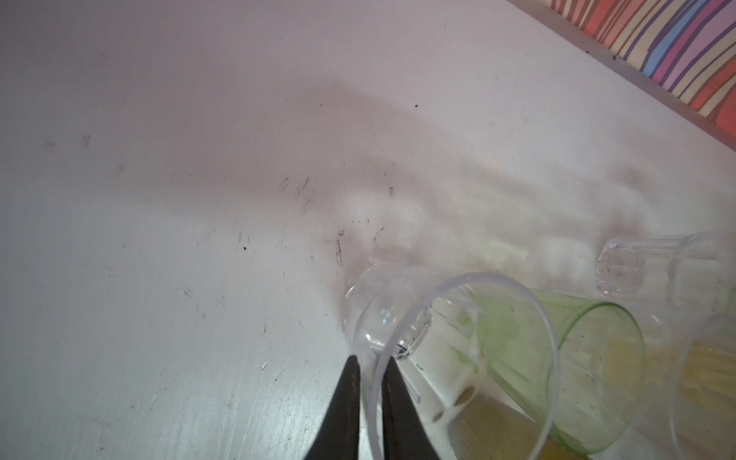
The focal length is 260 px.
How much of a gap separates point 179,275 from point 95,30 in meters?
0.121

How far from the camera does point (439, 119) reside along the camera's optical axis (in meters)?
0.188

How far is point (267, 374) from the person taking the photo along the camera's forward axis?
0.157 metres

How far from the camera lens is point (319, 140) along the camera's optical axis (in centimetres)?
16.3

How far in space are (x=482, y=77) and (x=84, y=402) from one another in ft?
1.011

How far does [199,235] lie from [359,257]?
3.70 inches

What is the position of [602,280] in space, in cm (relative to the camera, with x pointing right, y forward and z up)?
(22.1, 24.5, -4.8)

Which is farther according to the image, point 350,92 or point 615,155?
point 615,155

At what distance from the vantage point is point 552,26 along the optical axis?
23.7 cm

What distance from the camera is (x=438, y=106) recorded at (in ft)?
0.617

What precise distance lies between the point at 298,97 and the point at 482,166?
0.465 ft

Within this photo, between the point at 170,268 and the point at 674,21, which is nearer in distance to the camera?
the point at 170,268

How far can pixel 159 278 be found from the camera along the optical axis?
139 mm

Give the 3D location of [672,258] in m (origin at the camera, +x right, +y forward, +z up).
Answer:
(0.229, 0.194, -0.023)

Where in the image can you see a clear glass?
(382,303)

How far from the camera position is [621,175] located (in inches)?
9.88

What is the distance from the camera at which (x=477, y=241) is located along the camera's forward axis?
20.1 centimetres

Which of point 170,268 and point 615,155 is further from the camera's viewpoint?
point 615,155
